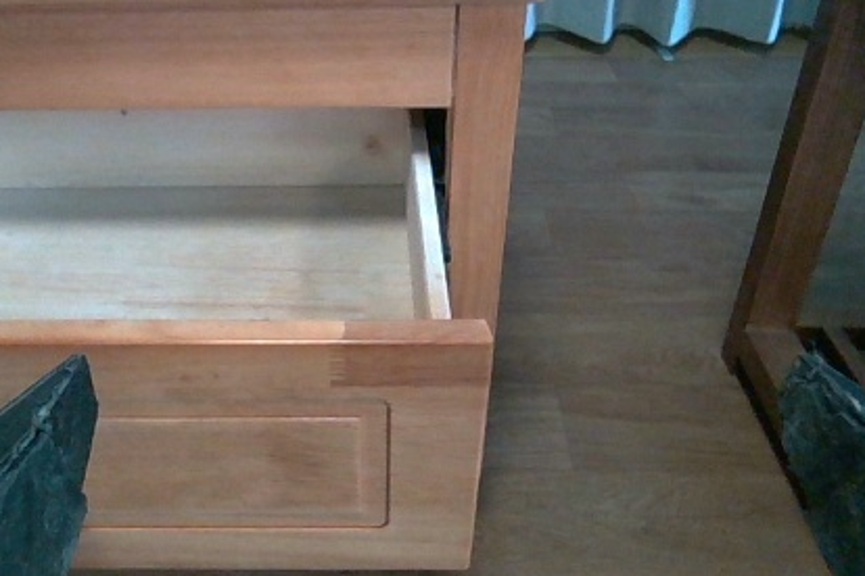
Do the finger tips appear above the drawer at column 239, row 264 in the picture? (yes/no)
no
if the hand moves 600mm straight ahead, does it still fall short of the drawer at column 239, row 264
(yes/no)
no
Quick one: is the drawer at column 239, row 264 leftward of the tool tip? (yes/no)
yes
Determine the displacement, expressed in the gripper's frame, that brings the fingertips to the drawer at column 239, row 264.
left: 83mm, down: 236mm and forward: 357mm
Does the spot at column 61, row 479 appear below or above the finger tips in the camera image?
below
